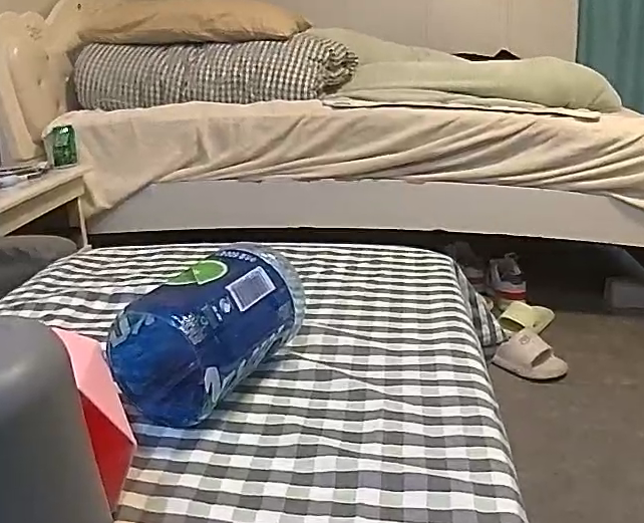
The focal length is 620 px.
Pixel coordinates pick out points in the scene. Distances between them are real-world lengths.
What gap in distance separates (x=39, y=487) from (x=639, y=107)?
133.68 inches

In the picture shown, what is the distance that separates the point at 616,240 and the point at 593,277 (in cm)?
40.1

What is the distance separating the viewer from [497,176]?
1.608m

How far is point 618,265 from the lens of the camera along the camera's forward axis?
2008 millimetres

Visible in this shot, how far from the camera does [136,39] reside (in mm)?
1885

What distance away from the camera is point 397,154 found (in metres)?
1.630

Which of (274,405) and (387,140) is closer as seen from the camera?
(274,405)

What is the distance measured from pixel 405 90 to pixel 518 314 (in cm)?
85.4

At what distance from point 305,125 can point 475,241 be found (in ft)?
2.184

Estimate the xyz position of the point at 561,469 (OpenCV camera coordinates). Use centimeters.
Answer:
(45.0, 37.4, 104.8)

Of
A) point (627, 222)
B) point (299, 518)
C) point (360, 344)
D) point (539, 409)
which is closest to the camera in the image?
point (299, 518)

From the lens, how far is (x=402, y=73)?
6.958 ft

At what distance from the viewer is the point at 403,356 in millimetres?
373

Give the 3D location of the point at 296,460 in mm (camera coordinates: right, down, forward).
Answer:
(-12, 91, 275)

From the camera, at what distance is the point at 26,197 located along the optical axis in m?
1.310

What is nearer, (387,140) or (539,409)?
(539,409)

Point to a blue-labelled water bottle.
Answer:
[205, 333]

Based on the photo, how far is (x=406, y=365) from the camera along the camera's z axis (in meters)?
0.363
